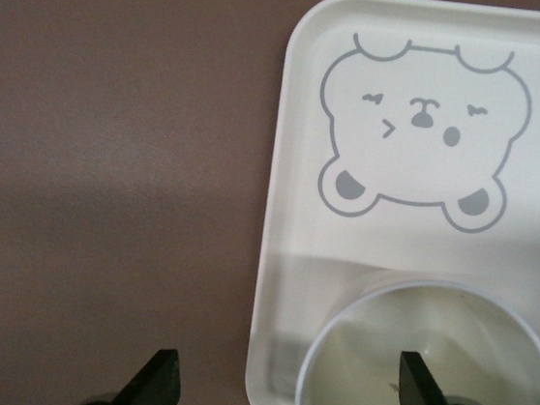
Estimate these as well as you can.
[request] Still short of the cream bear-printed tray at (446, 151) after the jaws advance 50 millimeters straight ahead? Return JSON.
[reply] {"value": false}
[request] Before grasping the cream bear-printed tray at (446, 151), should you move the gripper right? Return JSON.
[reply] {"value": true}
